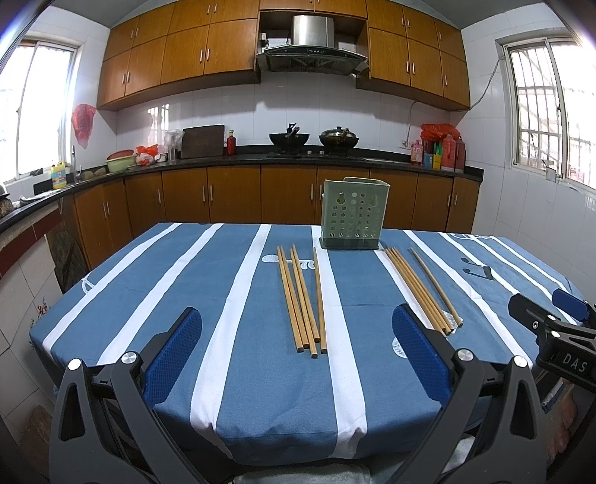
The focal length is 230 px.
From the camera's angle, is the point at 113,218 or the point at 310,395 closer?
the point at 310,395

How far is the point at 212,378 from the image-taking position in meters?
0.188

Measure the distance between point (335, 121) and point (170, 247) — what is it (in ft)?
6.394

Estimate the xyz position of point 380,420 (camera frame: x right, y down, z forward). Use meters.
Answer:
(0.074, 0.159, 0.148)

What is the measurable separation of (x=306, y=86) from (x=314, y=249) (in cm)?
194.6

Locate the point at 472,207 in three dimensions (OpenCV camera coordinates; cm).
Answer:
(164.8, -32.1, 169.0)

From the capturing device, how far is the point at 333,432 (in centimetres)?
14.2

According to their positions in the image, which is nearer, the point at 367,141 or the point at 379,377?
the point at 379,377

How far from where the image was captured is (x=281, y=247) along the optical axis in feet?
1.573

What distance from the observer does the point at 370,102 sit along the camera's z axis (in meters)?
1.848

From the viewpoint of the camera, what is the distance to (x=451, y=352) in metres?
0.064

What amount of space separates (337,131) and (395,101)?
0.876 metres

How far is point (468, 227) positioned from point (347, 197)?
6.693 feet

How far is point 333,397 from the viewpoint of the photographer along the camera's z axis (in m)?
0.177

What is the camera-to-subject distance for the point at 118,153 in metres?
1.574

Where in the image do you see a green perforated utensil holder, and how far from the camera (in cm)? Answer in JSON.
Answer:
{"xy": [354, 214], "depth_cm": 45.9}

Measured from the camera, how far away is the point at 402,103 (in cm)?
184.4

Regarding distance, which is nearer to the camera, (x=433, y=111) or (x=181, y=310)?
(x=181, y=310)
